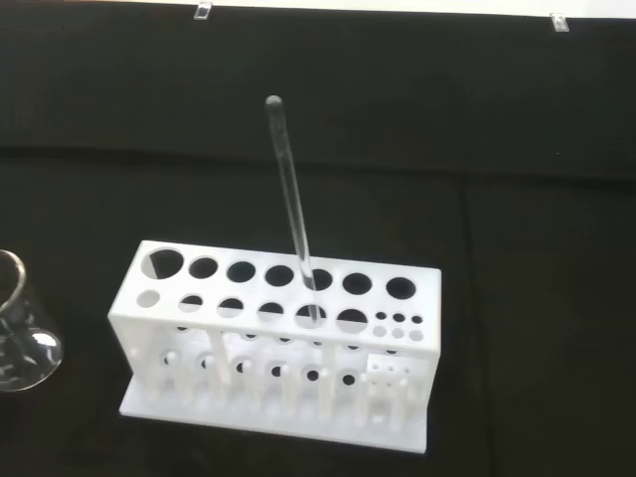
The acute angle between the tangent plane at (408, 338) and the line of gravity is 87°.
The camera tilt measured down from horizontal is 48°.
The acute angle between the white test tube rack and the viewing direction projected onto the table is 81°.
